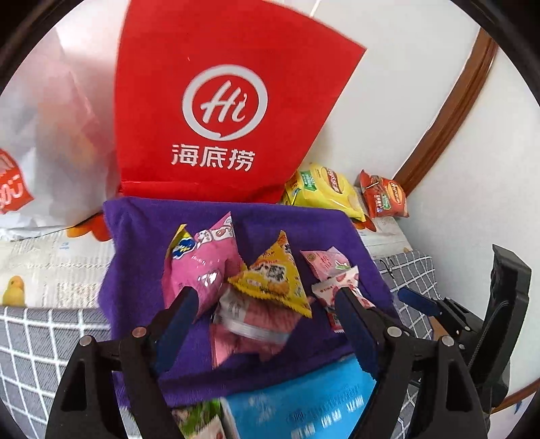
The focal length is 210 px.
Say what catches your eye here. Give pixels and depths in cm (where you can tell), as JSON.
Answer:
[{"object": "white bag", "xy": [51, 135]}, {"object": "blue packet", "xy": [296, 404], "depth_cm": 11.9}, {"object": "pink packet", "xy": [199, 267], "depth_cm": 16.2}, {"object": "yellow triangular packet", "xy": [273, 277], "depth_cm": 16.8}, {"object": "purple cloth", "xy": [270, 223], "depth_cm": 28.9}, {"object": "pink wrapped snack", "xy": [249, 327], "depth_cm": 15.0}]

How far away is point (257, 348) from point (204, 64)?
246mm

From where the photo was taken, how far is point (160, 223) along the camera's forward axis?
0.713 ft

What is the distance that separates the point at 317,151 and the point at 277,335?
1.208 feet

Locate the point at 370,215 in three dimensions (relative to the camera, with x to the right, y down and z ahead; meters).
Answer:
(0.244, -0.045, 0.442)

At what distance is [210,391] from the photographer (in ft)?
0.413

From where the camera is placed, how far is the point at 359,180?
19.91 inches

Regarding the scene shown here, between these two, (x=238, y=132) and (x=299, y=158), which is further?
(x=299, y=158)

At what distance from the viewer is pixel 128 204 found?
7.76 inches

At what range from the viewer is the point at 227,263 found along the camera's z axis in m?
0.170

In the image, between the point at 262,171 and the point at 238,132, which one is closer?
the point at 238,132

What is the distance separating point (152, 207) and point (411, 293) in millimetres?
316

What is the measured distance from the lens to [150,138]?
17.3 cm

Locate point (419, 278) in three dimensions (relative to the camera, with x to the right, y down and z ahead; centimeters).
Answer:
(34.7, 9.8, 37.0)

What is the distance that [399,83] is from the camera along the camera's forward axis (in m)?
0.288

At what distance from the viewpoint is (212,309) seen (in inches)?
7.02

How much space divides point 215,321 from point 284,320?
59mm

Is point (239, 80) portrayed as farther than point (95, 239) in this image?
No
